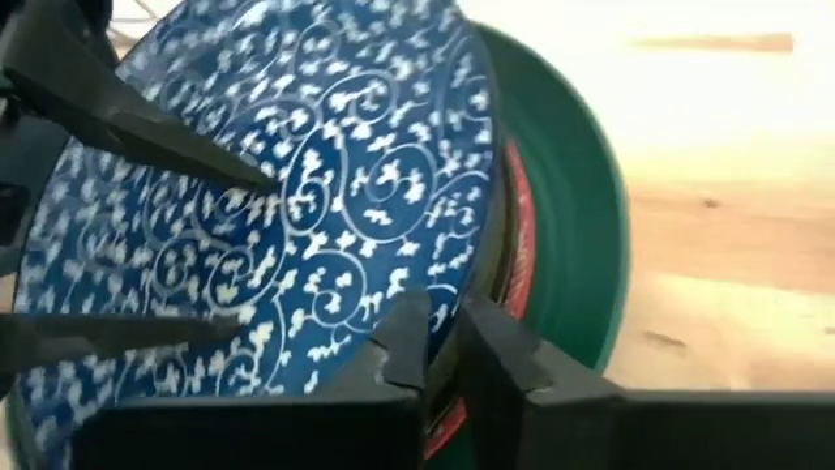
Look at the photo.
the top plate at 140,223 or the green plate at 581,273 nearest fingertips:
The green plate
